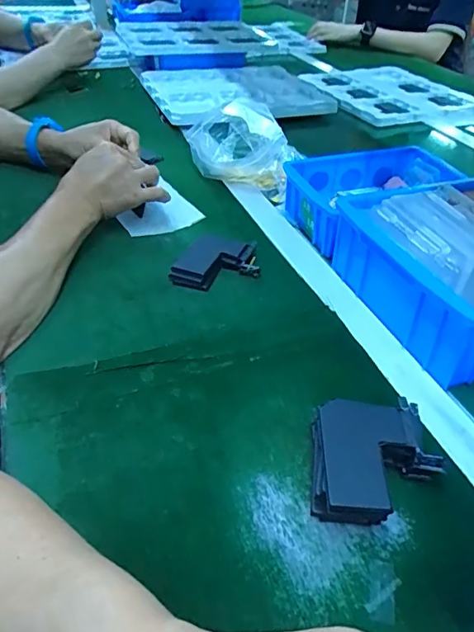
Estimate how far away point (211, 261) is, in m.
0.50
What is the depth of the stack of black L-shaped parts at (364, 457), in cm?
32.4
